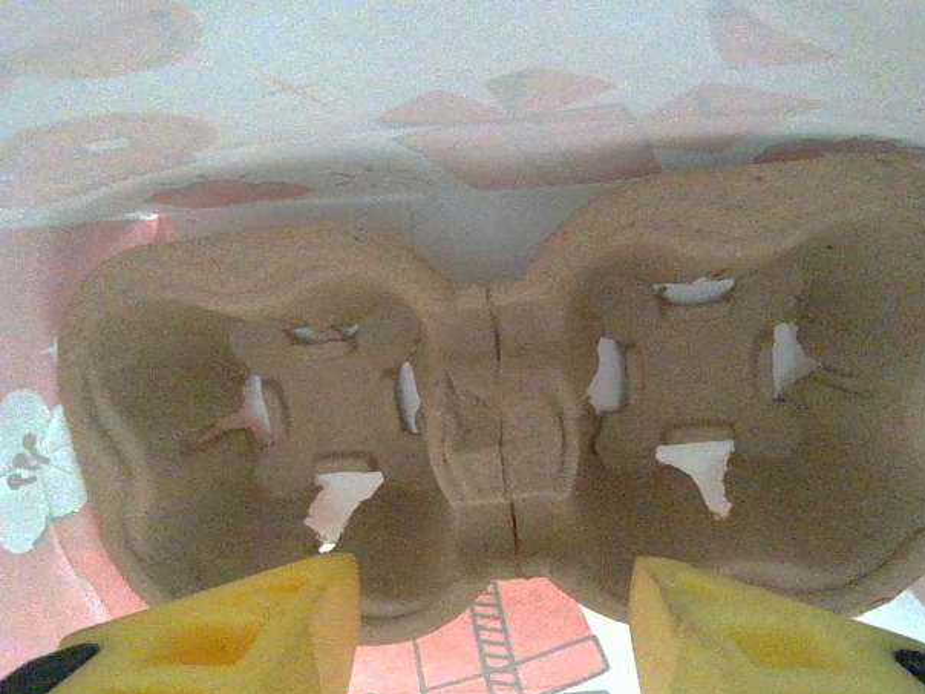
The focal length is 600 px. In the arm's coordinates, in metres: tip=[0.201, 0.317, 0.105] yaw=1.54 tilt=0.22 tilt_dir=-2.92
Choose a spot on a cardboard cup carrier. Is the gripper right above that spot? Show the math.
Cardboard cup carrier: pixel (490, 399)
Spot straight below the gripper: (505, 475)
Gap right in the picture ≈ -0.004 m
Gap up in the picture ≈ 0.017 m
Picture right, in the arm's axes = (cos(yaw), sin(yaw)) = (cos(1.54), sin(1.54)) = (0.031, 1.000)
Picture up, in the arm's axes = (-sin(yaw), cos(yaw)) = (-1.000, 0.031)
Move = gap right * picture right + gap up * picture up = -0.004 * (0.031, 1.000) + 0.017 * (-1.000, 0.031) = (-0.017, -0.003) m
Goal = tip + move = (0.201, 0.317) + (-0.017, -0.003) = (0.184, 0.314) m
Length of the move = sqrt((-0.017)^2 + (-0.003)^2) = 0.017 m
Lined up (within 0.02 m)? 0.017 < 0.02, so yes
